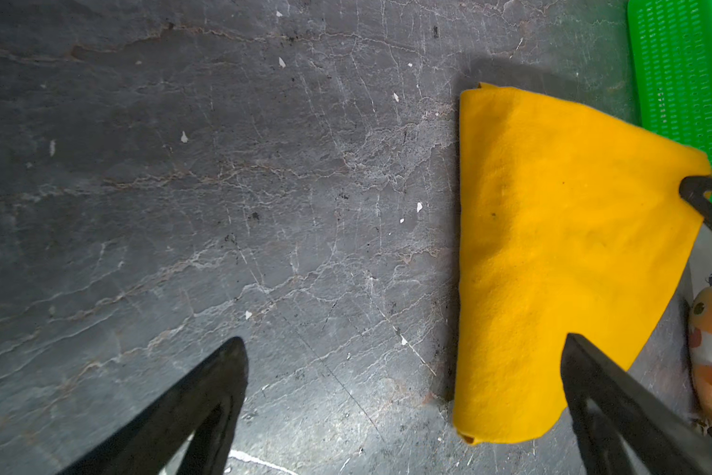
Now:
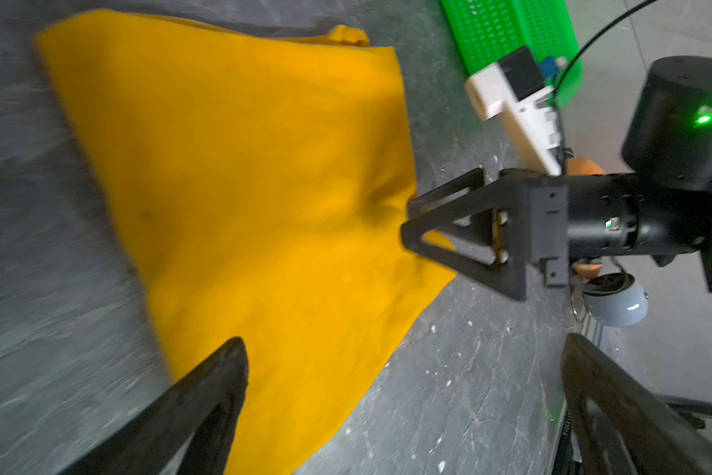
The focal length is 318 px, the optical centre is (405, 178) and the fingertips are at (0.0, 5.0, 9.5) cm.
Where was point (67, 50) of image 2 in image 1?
[486, 105]
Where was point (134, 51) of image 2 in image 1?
[521, 113]
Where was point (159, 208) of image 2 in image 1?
[502, 215]
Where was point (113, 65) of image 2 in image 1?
[509, 120]
